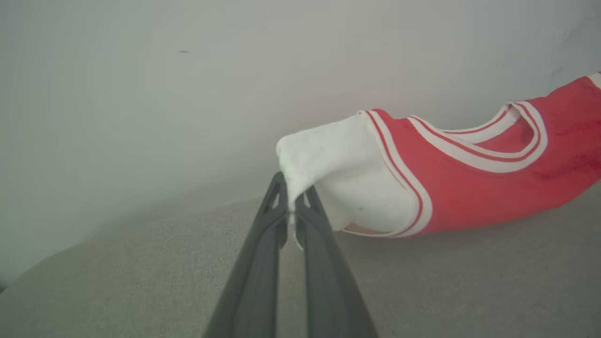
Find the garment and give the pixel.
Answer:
[469, 188]

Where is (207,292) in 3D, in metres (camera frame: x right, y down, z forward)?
(-0.089, 0.126, 0.218)

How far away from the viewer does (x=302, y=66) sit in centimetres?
36.1

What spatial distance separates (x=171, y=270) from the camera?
0.242 m

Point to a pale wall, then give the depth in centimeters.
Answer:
[188,94], 35.4 centimeters

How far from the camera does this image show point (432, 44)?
37.8 cm

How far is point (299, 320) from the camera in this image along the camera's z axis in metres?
0.190

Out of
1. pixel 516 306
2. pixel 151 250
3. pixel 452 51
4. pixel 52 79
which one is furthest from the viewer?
pixel 452 51

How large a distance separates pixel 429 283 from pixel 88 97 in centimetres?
49.8

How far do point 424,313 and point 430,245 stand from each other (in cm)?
7.3

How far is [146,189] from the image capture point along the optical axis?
0.445 metres

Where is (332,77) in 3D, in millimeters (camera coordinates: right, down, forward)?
(54, -142, 380)

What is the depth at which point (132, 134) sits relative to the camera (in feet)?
1.229

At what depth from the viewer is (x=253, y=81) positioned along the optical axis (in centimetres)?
36.2

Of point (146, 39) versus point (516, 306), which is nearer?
point (516, 306)

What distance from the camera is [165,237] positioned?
0.281 meters

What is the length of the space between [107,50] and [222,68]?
6.01 inches

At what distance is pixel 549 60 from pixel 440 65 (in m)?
0.266

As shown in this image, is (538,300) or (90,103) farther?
(90,103)
